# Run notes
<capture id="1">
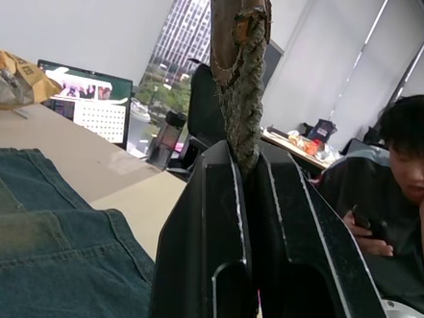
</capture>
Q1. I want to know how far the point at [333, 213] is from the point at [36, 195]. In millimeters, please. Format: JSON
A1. {"answer_mm": 384}

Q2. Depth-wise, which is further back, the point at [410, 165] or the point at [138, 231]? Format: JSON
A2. {"answer": "point at [410, 165]"}

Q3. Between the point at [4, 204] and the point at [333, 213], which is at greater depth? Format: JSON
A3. {"answer": "point at [4, 204]"}

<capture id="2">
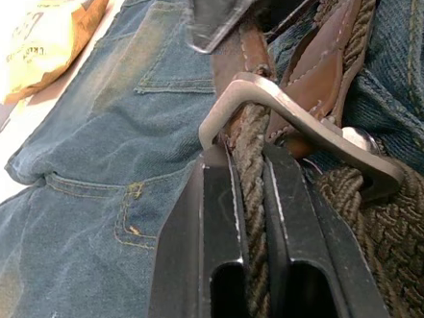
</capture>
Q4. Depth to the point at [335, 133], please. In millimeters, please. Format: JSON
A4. {"answer_mm": 88}

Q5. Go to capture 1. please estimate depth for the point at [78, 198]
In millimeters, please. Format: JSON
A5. {"answer_mm": 431}

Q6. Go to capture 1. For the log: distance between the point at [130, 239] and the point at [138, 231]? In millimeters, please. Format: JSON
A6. {"answer_mm": 45}

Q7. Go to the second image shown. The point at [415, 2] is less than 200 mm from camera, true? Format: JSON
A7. {"answer": true}

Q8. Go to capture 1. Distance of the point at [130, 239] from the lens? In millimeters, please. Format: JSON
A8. {"answer_mm": 388}

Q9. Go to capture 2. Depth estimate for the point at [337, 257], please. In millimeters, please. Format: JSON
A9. {"answer_mm": 63}

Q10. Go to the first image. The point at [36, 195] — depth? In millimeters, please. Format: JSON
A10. {"answer_mm": 393}

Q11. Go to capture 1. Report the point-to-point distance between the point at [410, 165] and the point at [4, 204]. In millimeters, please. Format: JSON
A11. {"answer_mm": 817}

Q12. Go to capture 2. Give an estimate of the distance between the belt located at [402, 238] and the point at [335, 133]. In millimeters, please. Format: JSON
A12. {"answer_mm": 27}

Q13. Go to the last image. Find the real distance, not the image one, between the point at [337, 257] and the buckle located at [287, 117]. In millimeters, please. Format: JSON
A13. {"answer_mm": 31}

